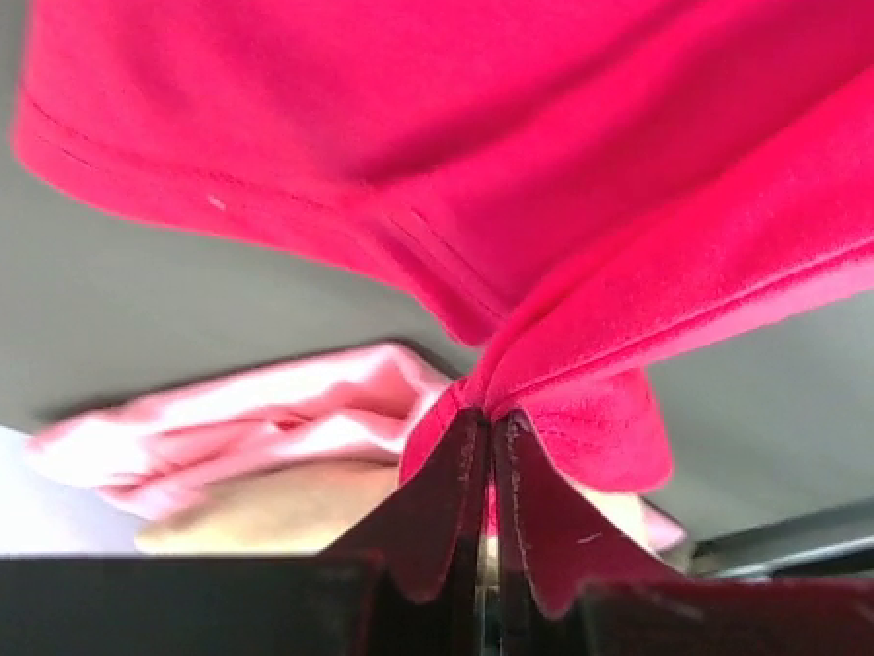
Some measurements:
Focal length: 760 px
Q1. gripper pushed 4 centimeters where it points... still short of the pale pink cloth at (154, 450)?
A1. yes

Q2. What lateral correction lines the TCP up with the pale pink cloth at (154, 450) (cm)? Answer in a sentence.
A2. Measured left/right from the fingertips, the pale pink cloth at (154, 450) sits 12.9 centimeters left.

